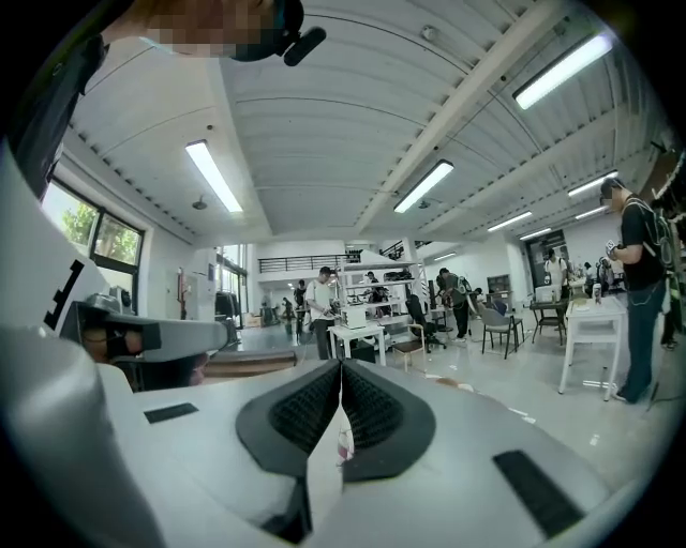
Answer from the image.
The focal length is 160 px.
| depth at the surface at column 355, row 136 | 1.43 metres |
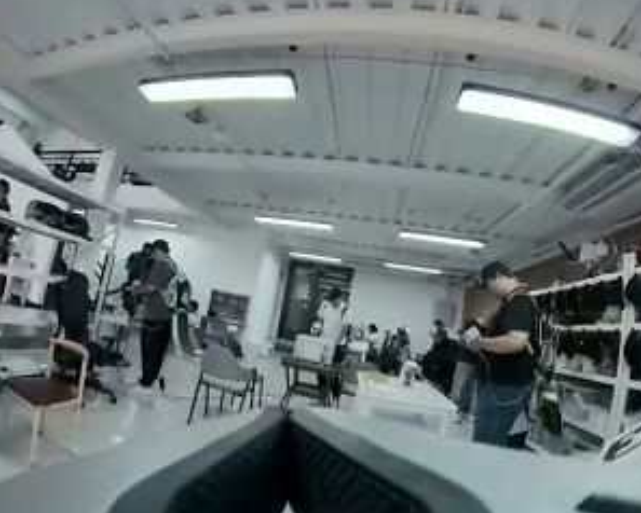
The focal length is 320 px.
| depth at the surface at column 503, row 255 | 4.65 metres |
